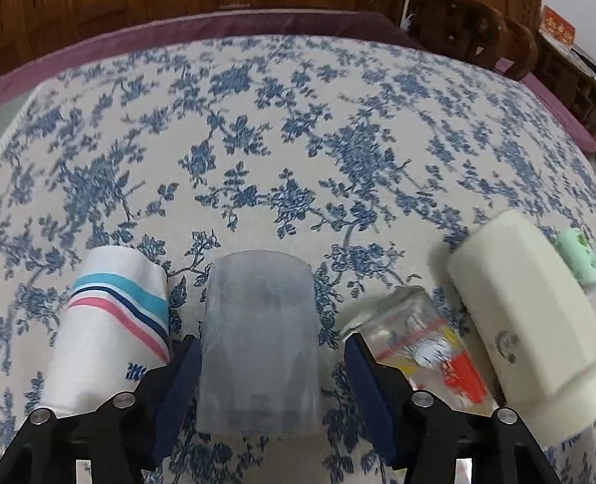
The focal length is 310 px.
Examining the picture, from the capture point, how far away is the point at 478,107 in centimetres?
35.9

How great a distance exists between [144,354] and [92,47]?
3.292 feet

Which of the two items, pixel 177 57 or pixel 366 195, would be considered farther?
pixel 177 57

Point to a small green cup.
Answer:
[580, 259]

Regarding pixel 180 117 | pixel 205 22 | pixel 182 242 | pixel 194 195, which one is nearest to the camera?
pixel 182 242

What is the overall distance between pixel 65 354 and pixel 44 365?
0.088 m

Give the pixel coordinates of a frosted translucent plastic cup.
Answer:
(259,348)

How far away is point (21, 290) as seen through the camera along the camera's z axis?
0.156 metres

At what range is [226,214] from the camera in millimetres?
209

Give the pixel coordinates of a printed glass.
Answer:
(424,353)

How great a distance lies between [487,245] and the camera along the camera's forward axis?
15.2 cm

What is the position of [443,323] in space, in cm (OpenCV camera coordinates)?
(7.0, 3.7, 13.0)

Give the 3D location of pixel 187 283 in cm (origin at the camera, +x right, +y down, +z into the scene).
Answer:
(-6.9, 2.5, 18.0)

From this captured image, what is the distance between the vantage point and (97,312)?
108mm

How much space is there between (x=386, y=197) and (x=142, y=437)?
22.3cm

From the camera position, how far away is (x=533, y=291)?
12.7 cm

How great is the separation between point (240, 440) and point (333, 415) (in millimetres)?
53

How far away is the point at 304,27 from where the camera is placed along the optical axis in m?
0.698

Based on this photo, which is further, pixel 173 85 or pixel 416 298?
pixel 173 85

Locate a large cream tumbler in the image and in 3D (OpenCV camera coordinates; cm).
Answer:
(533, 318), at (12.7, 3.7, 12.3)

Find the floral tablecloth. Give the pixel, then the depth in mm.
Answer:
[275, 165], 238 mm

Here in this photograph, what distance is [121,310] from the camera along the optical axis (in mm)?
116
